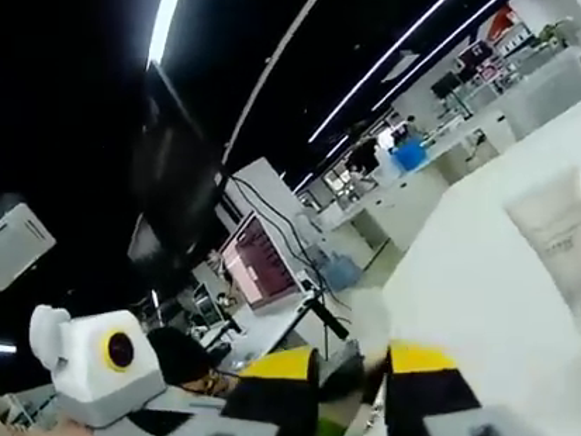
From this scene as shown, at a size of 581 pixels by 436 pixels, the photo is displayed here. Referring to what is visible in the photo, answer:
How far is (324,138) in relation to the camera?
5.28 m

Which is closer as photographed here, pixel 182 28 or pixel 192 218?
pixel 192 218

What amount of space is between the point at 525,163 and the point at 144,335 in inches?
35.30

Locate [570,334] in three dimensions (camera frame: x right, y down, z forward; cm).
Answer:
(27.0, 12.2, 17.7)

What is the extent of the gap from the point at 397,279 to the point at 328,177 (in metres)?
4.63

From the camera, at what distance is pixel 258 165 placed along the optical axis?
490.0 centimetres

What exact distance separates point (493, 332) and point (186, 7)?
8.304 ft

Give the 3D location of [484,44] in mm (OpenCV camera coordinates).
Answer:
(2855, -2754, 3259)

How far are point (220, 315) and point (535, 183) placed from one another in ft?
4.92

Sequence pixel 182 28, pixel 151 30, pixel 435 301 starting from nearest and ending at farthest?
pixel 435 301
pixel 151 30
pixel 182 28

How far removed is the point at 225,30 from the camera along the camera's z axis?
2.22 metres

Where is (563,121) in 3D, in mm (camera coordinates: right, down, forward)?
(813, -304, 577)

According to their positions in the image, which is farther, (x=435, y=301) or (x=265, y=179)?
(x=265, y=179)

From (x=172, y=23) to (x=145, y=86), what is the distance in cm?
125.7

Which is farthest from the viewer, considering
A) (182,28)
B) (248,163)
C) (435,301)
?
(248,163)

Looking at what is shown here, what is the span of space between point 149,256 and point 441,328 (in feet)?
5.05

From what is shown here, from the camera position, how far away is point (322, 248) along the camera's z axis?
3.86m

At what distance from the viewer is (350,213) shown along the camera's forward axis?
11.271ft

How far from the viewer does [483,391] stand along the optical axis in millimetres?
226

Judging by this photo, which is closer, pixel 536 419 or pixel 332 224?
pixel 536 419

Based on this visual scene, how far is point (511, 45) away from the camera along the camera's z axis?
11.294 feet

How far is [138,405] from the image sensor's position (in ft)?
0.48

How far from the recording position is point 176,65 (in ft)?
7.52
